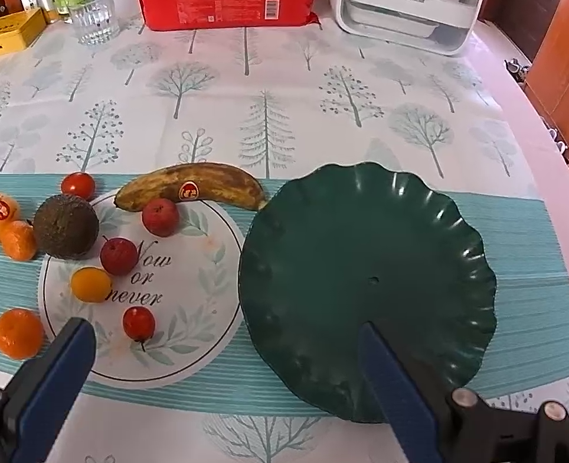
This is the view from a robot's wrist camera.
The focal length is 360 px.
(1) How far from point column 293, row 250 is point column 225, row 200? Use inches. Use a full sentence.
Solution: The distance of point column 225, row 200 from point column 293, row 250 is about 3.2 inches.
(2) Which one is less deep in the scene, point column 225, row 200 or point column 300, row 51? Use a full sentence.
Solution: Comparing point column 225, row 200 and point column 300, row 51, the smaller distance from the camera belongs to point column 225, row 200.
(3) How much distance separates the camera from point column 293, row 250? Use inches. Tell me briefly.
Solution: The depth of point column 293, row 250 is 12.7 inches.
